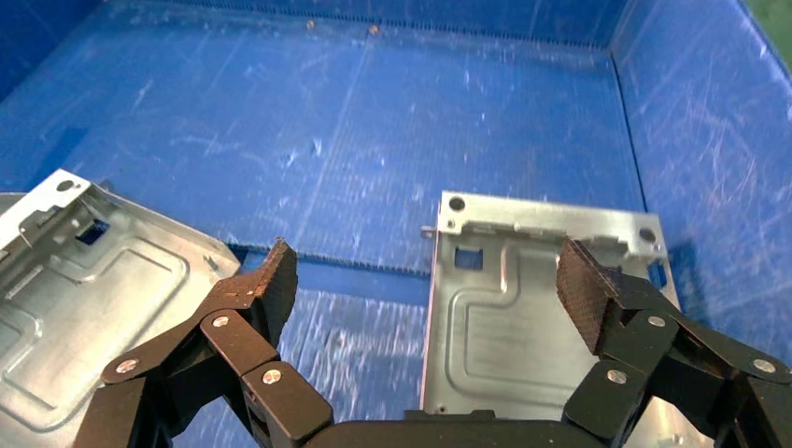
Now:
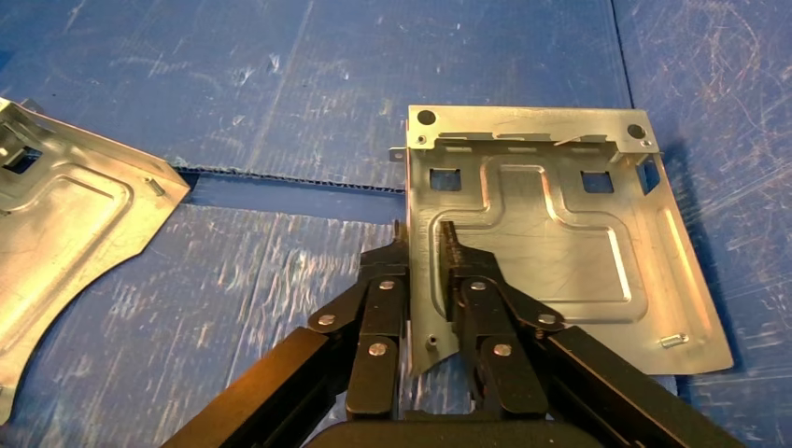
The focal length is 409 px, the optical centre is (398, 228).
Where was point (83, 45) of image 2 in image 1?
[148, 124]
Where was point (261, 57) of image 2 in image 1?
[305, 140]
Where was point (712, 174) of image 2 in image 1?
[718, 274]
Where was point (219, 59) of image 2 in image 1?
[267, 141]
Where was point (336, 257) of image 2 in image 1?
[373, 336]
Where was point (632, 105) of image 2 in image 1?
[643, 199]
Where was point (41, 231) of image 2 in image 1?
[107, 301]
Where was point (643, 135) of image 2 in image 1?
[653, 239]
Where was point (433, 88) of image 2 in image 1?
[461, 175]
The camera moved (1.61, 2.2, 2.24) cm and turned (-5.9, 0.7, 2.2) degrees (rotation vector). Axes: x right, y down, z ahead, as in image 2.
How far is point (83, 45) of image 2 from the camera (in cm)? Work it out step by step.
Same point in image 1: (148, 124)
Lens distortion: small
Corrected for the turn = (148, 124) rotated by (5.9, -0.7, -2.2) degrees = (128, 87)
Disparity in x = 128 - 83 = 45 px
Pixels from centre = 128 - 398 = -270 px
Depth = (focal length × move right - pixels from centre × move ahead) / disparity = (409 × 1.61 - (-270) × 2.24) / 45 = (658.49 - (-604.8)) / 45 = 1263.29 / 45 = 28.1 cm
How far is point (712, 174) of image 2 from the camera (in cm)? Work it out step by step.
Same point in image 1: (718, 274)
Lens distortion: small
Corrected for the turn = (718, 274) rotated by (5.9, -0.7, -2.2) degrees = (709, 219)
Disparity in y = 219 - 174 = 45 px
Pixels from centre = 219 - 228 = -9 px
Depth = (focal length × move down - pixels from centre × move ahead) / disparity = (409 × 2.2 - (-9) × 2.24) / 45 = (899.8 - (-20.16)) / 45 = 919.96 / 45 = 20.4 cm
